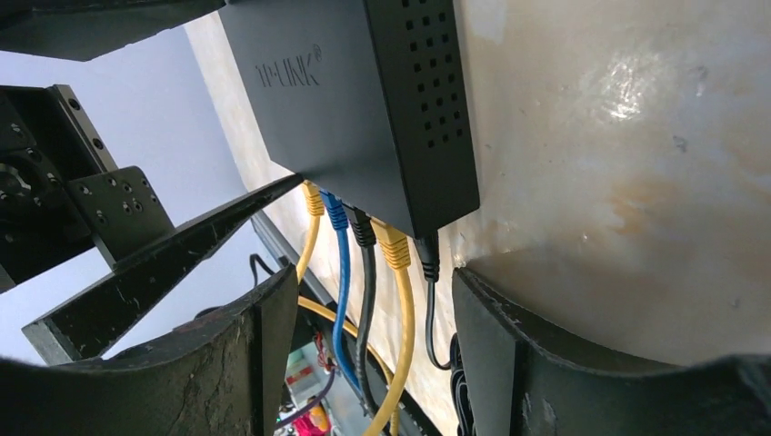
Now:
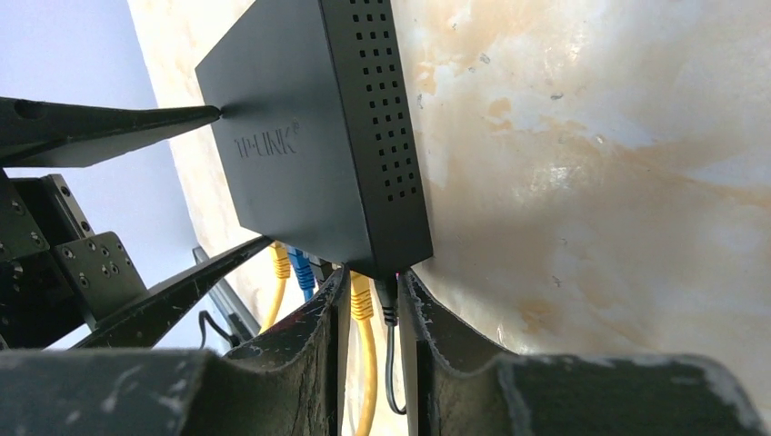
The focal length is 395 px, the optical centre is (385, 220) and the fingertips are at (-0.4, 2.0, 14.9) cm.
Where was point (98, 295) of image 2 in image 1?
[118, 234]
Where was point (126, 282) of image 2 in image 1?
[151, 220]
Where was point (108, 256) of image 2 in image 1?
[131, 192]
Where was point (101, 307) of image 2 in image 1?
[121, 246]
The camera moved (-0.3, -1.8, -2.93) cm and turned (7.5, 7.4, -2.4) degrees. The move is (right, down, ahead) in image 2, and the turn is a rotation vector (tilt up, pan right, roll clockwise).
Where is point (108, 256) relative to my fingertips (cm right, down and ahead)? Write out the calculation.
Match in image 1: (131, 192)
Lens distortion: small
Without the rotation = (131, 192) rotated by (-7.5, -7.4, 2.4) degrees = (53, 231)
Parallax in x = 53 − 108 = -55 px
Pixels from centre = 53 − 385 = -332 px
Depth = (focal length × move right − pixels from centre × move ahead) / parallax = (395 × (-0.3) − (-332) × (-2.93)) / (-55) = (-118.5 − 972.76) / (-55) = -1091.26 / (-55) = 19.8 cm
Right of the camera ≈ -14.1 cm
Down from the camera ≈ 1.8 cm
From the fingertips = (right, down, depth) − fingertips = (-14.1, 1.8, 19.8) − (-0.4, 2.0, 14.9) = (-13.7, -0.2, 4.9) cm
Between the fingers? no
